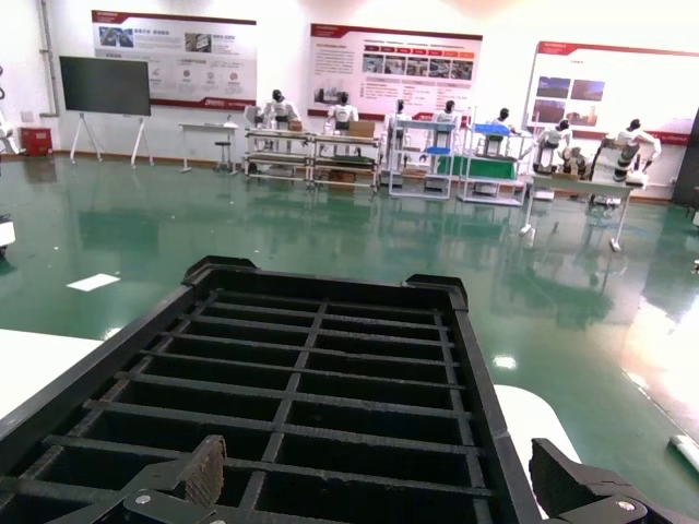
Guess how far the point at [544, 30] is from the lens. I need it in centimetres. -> It's about 597.0 cm away.
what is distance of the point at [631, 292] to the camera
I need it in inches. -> 129.8 in, roughly.
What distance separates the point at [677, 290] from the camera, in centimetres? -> That's 339.6 cm.
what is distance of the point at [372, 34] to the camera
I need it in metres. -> Roughly 6.154 m.
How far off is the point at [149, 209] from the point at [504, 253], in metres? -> The distance is about 3.664 m.
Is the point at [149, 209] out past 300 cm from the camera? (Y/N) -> Y
